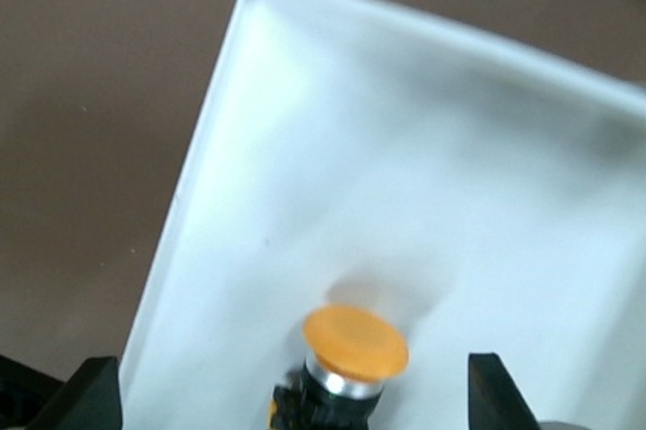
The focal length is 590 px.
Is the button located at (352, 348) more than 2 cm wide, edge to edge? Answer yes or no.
Yes

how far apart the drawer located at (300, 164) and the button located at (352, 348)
6.6 cm

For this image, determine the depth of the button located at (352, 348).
19.5 cm

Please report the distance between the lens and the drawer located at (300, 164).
21.4 cm

